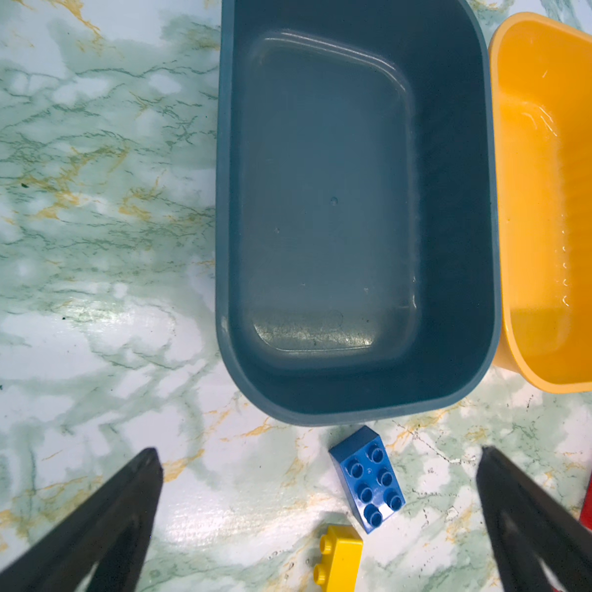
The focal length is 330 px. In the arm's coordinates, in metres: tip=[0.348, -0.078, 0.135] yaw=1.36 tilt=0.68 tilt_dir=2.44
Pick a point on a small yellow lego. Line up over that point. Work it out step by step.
Small yellow lego: at (341, 543)
Going straight down, the gripper lands at: (265, 413)
Error right in the image ≈ 0.062 m
Error up in the image ≈ -0.092 m
Image right, in the arm's axes = (cos(yaw), sin(yaw)) = (cos(1.36), sin(1.36)) = (0.209, 0.978)
Image up, in the arm's axes = (-sin(yaw), cos(yaw)) = (-0.978, 0.209)
Move = error right * image right + error up * image up = 0.062 * (0.209, 0.978) + (-0.092) * (-0.978, 0.209) = (0.103, 0.041) m
New position = tip + move = (0.348, -0.078) + (0.103, 0.041) = (0.451, -0.037) m
Length of the move = sqrt(0.103^2 + 0.041^2) = 0.111 m
Already lined up (within 0.02 m)? 0.111 >= 0.02, so no
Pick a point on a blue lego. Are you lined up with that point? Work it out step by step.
Blue lego: at (364, 467)
Going straight down, the gripper lands at: (265, 413)
Error right in the image ≈ 0.075 m
Error up in the image ≈ -0.048 m
Image right, in the arm's axes = (cos(yaw), sin(yaw)) = (cos(1.36), sin(1.36)) = (0.209, 0.978)
Image up, in the arm's axes = (-sin(yaw), cos(yaw)) = (-0.978, 0.209)
Move = error right * image right + error up * image up = 0.075 * (0.209, 0.978) + (-0.048) * (-0.978, 0.209) = (0.063, 0.063) m
New position = tip + move = (0.348, -0.078) + (0.063, 0.063) = (0.411, -0.015) m
Length of the move = sqrt(0.063^2 + 0.063^2) = 0.089 m
Lined up (within 0.02 m)? 0.089 >= 0.02, so no
